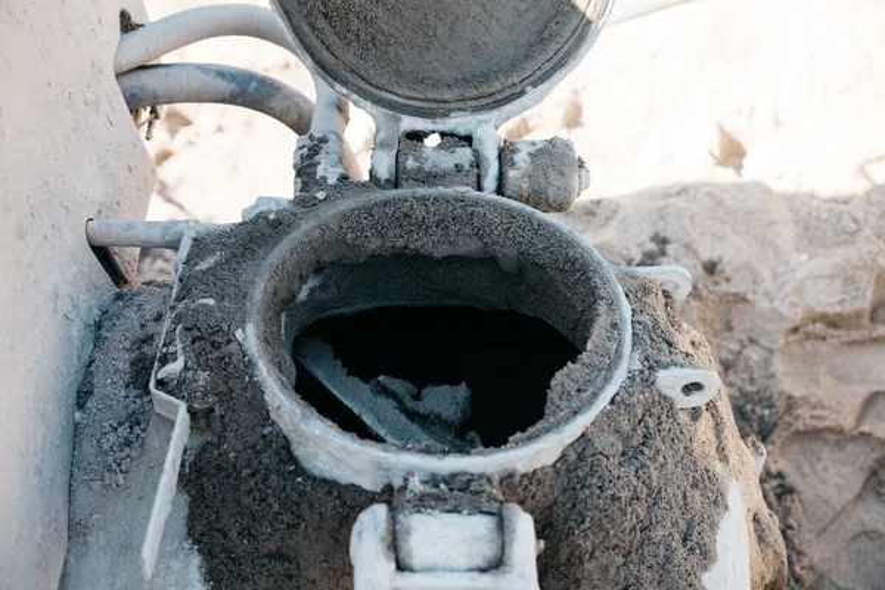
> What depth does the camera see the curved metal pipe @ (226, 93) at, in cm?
I'd estimate 137.1 centimeters.
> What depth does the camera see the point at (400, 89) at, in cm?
I'd estimate 114.1 centimeters.
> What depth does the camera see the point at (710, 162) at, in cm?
I'd estimate 163.5 centimeters.
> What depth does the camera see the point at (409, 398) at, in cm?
I'd estimate 113.7 centimeters.
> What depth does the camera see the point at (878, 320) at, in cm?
I'd estimate 145.0 centimeters.
